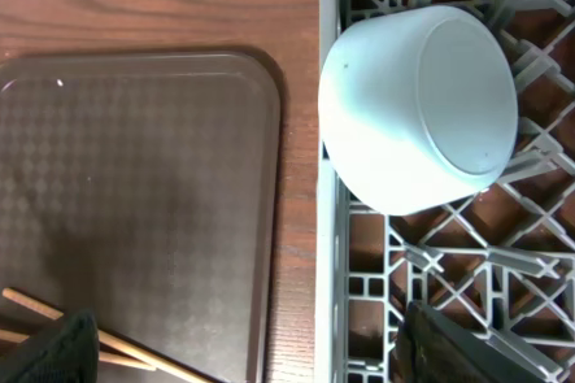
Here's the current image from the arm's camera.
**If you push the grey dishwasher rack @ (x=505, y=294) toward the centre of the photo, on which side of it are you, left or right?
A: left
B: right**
B

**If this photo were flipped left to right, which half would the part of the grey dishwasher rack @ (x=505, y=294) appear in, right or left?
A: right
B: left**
B

